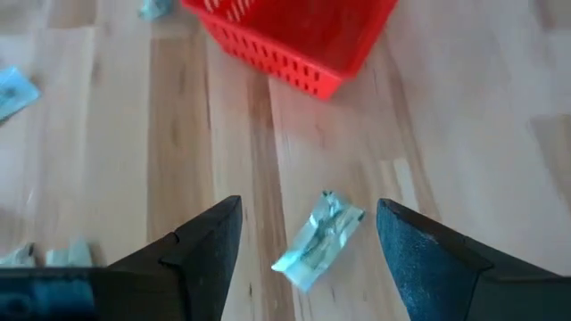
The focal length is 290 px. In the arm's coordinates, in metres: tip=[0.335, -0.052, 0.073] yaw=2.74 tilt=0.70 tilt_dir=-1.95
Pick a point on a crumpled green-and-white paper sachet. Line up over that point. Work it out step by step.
Crumpled green-and-white paper sachet: at (318, 240)
Where the gripper would land: (307, 234)
Error right in the image ≈ 0.008 m
Error up in the image ≈ -0.003 m
Image right, in the arm's axes = (cos(yaw), sin(yaw)) = (cos(2.74), sin(2.74)) = (-0.920, 0.391)
Image up, in the arm's axes = (-sin(yaw), cos(yaw)) = (-0.391, -0.920)
Move = error right × image right + error up × image up = 0.008 × (-0.920, 0.391) + (-0.003) × (-0.391, -0.920) = (-0.006, 0.006) m
Target = tip + move = (0.335, -0.052) + (-0.006, 0.006) = (0.329, -0.046) m
Distance to move = √((-0.006)² + 0.006²) = 0.008 m
Lined up before moving (within 0.02 m)? 0.008 < 0.02, so yes
